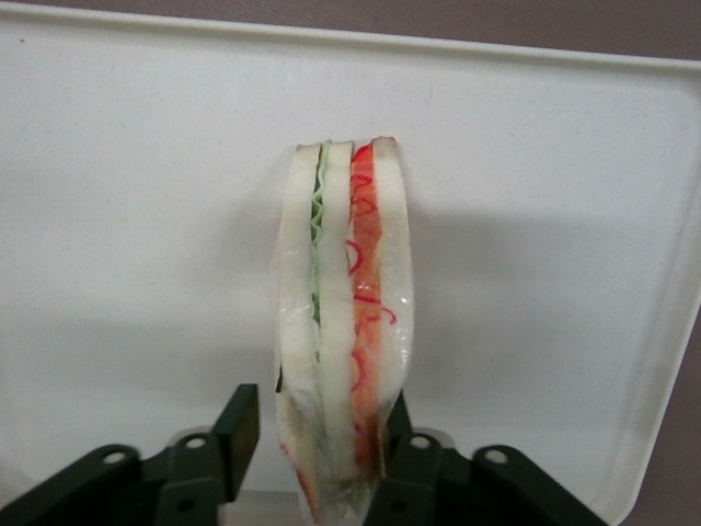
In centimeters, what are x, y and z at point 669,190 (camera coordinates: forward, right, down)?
(20.8, 15.6, -3.9)

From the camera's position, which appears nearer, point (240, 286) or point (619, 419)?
point (240, 286)

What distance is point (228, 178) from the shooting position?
20.3cm

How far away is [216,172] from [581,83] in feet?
0.572

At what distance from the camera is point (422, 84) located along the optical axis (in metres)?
0.193

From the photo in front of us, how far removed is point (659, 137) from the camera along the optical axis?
0.201m

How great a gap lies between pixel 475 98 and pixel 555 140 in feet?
0.144

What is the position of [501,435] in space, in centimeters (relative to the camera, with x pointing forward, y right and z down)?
(24.7, 8.6, 9.8)

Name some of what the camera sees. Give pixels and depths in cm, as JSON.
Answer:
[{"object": "sandwich", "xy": [345, 328], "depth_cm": 13.5}]

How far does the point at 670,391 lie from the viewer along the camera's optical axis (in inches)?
9.33

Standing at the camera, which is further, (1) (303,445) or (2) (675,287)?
(2) (675,287)

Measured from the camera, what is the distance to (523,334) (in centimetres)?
22.9

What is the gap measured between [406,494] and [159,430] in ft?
0.662

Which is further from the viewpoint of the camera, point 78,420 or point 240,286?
point 78,420

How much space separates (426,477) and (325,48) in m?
0.173

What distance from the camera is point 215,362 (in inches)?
9.06

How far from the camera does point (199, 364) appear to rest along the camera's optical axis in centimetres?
23.0

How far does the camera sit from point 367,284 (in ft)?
0.452
